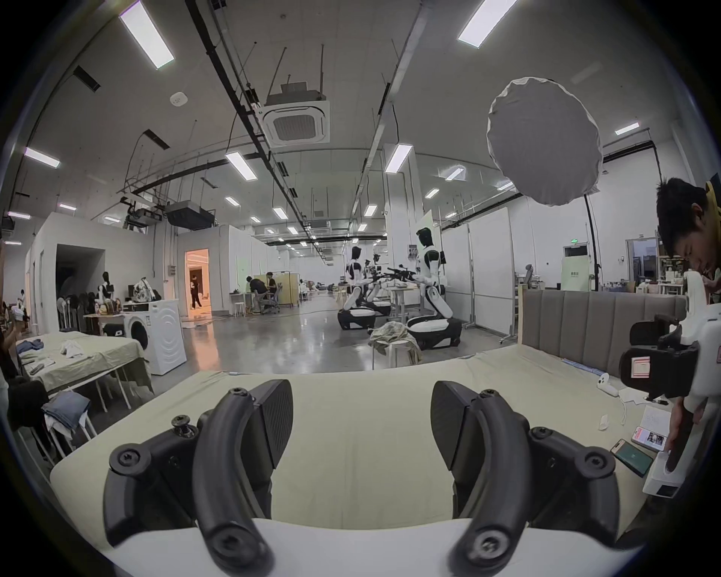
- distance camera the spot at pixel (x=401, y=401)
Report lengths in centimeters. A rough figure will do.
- 74 centimeters.
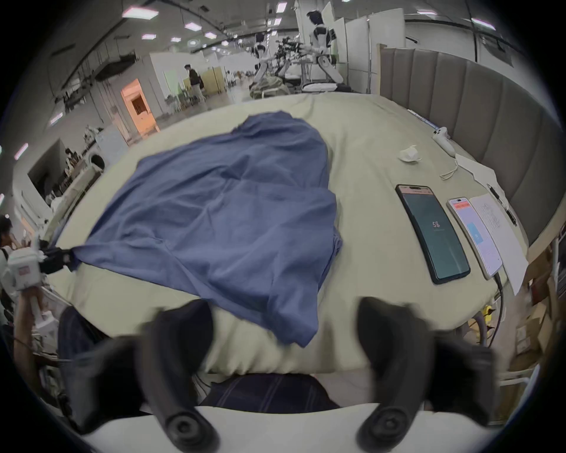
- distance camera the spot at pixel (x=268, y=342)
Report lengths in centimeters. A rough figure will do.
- 13 centimeters.
